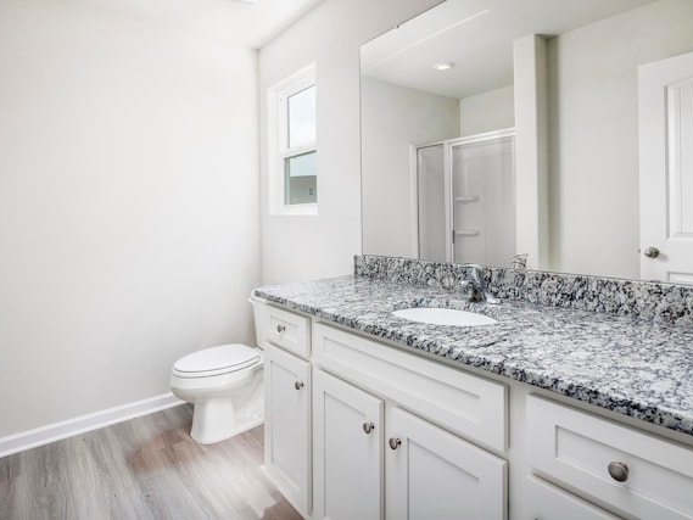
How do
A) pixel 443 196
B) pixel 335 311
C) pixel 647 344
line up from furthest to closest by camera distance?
pixel 443 196
pixel 335 311
pixel 647 344

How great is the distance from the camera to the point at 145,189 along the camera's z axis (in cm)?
258

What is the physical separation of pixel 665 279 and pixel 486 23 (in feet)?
3.48

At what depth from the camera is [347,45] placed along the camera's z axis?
2.18 meters

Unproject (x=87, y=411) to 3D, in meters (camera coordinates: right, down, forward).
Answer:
(-1.46, 0.85, 2.45)

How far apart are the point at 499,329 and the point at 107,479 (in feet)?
6.23

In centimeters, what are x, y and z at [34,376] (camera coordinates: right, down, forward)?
(-165, 62, 230)

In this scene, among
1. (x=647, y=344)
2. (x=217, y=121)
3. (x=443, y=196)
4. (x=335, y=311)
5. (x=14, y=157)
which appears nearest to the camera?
(x=647, y=344)

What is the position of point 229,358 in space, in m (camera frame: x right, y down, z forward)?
(-0.63, 0.54, 2.34)

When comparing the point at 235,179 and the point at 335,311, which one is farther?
the point at 235,179

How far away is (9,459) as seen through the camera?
2174mm

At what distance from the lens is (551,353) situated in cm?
88

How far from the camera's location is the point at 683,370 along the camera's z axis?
76 centimetres

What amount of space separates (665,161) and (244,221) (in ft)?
8.01

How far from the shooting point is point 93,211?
7.94 feet

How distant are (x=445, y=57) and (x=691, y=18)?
0.83 m

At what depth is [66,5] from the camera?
2296 mm

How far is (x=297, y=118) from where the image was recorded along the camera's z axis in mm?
2862

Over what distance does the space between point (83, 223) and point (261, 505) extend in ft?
5.76

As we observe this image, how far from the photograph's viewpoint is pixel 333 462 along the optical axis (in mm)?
1408

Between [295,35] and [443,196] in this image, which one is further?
[295,35]

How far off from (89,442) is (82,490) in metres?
0.47

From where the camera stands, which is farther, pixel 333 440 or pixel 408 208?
pixel 408 208
